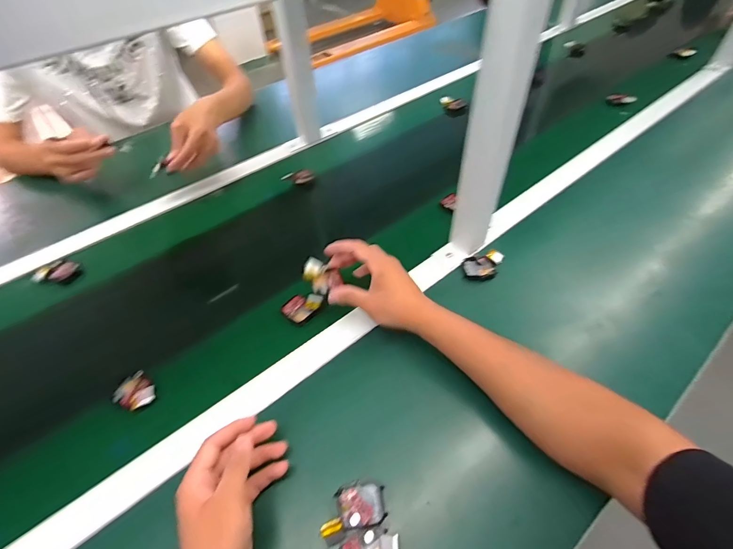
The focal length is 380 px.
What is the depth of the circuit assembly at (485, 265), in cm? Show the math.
Endpoints: (463, 271), (504, 256)
True size ≈ 6.5 cm
Size in pixels = sqrt((504 - 463)^2 + (271 - 256)^2) = 44 px
Distance = focal length * true size / size in pixels = 380 * 6.5 / 44 = 56.1 cm
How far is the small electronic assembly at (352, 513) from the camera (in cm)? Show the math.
Endpoints: (319, 532), (385, 503)
True size ≈ 6.9 cm
Size in pixels = sqrt((385 - 319)^2 + (532 - 503)^2) = 72 px
Distance = focal length * true size / size in pixels = 380 * 6.9 / 72 = 36.4 cm
